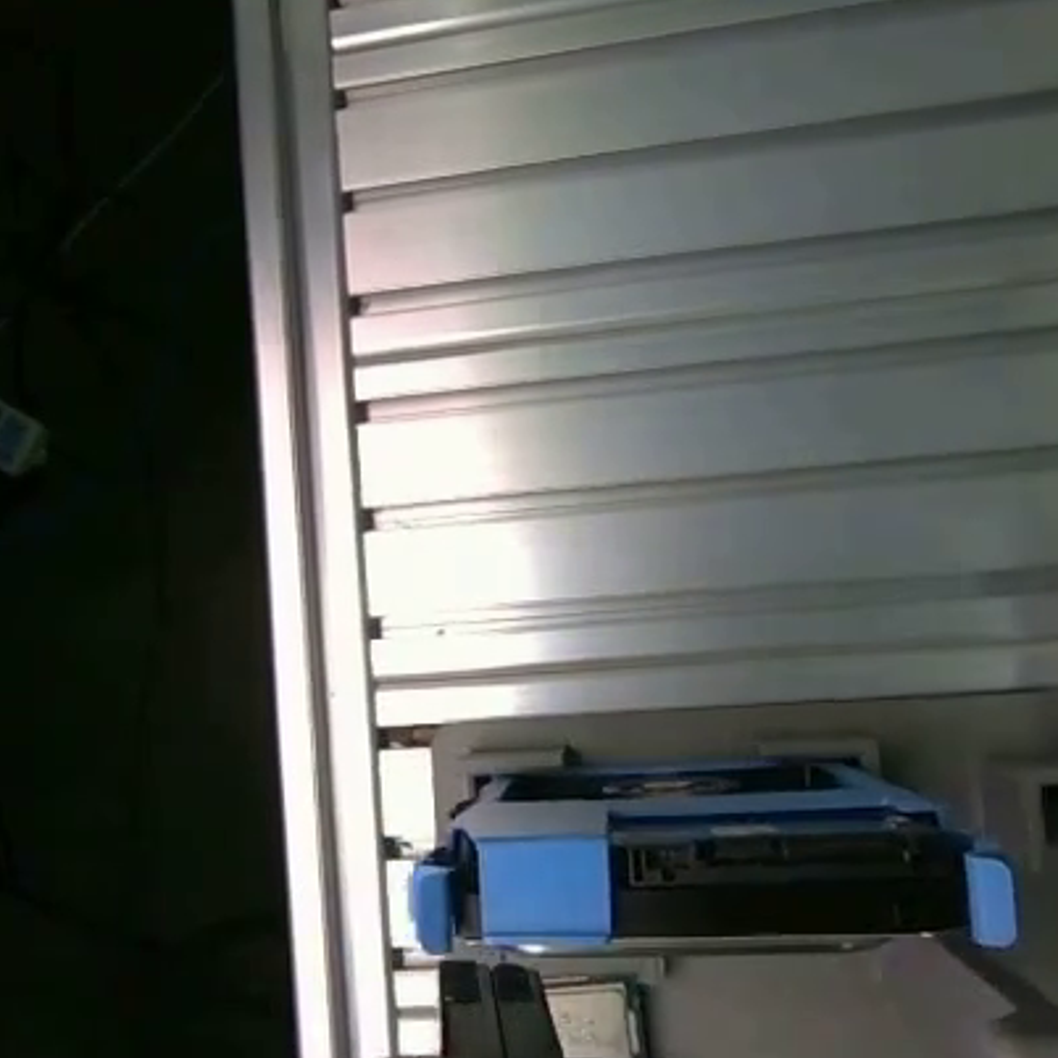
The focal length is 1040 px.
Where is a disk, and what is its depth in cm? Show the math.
Pixel: (704, 875)
Edges: (424, 857), (992, 851)
Apparent size = sqrt((992 - 424)^2 + (857 - 851)^2) = 568 px
True size: about 11.1 cm
Distance = focal length * true size / apparent size = 1040 * 11.1 / 568 = 20.3 cm
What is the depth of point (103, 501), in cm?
128.7
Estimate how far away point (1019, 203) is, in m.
0.344
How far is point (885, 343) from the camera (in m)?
0.351
